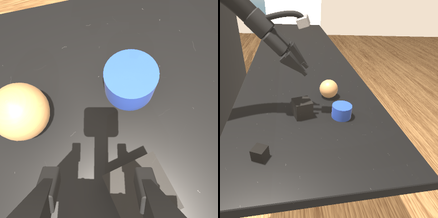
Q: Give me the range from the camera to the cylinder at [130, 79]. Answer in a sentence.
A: The camera is separated from the cylinder at [130, 79] by 24.1 cm.
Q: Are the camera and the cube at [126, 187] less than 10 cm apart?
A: no
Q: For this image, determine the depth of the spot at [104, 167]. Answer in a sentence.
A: The spot at [104, 167] lies at roughly 25.1 cm from the camera.
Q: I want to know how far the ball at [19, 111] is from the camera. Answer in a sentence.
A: From the viewpoint of this photo, the ball at [19, 111] is 21.0 cm away.
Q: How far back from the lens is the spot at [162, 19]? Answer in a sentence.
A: The image puts the spot at [162, 19] at a depth of 31.5 cm.
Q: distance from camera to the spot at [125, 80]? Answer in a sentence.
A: The spot at [125, 80] lies at roughly 24.1 cm from the camera.
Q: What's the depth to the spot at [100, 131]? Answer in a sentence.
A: The distance between the camera and the spot at [100, 131] comes out to 26.5 cm.
